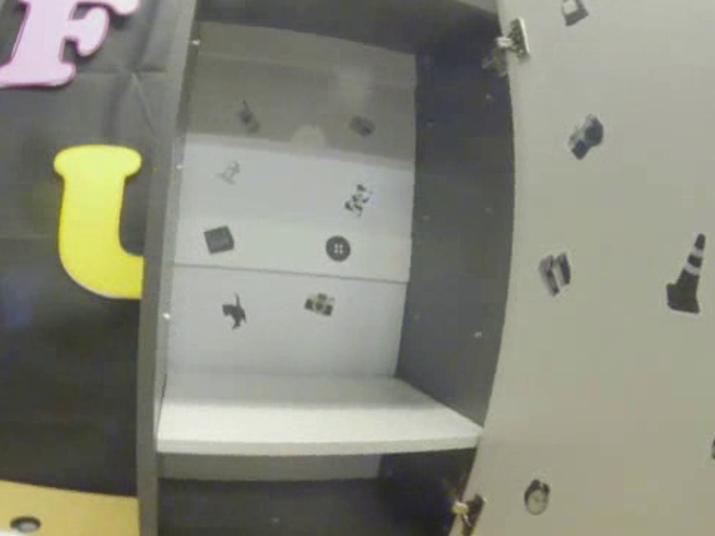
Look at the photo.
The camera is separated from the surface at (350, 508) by 60.2 cm.
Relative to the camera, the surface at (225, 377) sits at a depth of 61.4 cm.
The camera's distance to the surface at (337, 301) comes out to 72.1 cm.
